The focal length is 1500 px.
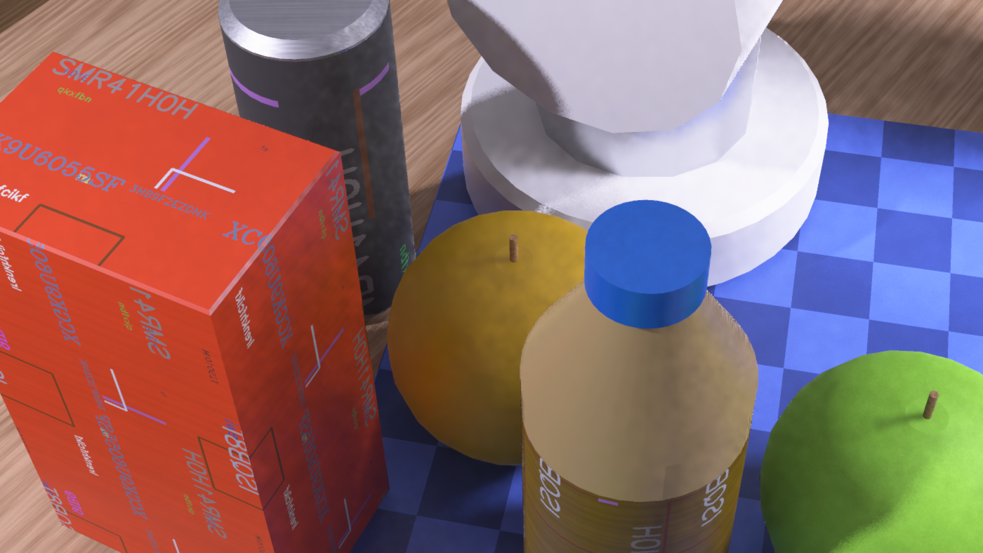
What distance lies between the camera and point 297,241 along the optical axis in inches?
14.79

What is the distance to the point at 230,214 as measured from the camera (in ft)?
1.204

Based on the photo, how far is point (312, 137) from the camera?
0.473m

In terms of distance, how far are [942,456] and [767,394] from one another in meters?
0.113

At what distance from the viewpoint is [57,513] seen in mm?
490

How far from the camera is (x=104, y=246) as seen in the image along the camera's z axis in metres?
0.361

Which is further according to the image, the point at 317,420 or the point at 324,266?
the point at 317,420

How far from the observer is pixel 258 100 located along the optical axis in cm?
46.7

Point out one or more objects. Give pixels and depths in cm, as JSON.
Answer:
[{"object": "can", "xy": [335, 105], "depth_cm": 46.5}, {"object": "bottle", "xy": [636, 396], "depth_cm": 36.8}]

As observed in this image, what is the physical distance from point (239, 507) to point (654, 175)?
20.6 cm

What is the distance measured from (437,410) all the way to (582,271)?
0.205 feet

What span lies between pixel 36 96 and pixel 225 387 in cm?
9.6

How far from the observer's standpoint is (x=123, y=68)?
64.4 cm

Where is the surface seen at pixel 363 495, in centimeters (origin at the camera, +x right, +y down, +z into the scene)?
(-4.1, 7.0, 48.0)

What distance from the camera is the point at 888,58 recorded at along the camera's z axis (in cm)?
63.5

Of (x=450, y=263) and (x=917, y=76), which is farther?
(x=917, y=76)

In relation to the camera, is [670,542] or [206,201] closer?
[206,201]

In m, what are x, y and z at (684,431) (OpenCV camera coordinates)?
(0.048, 0.038, 0.373)
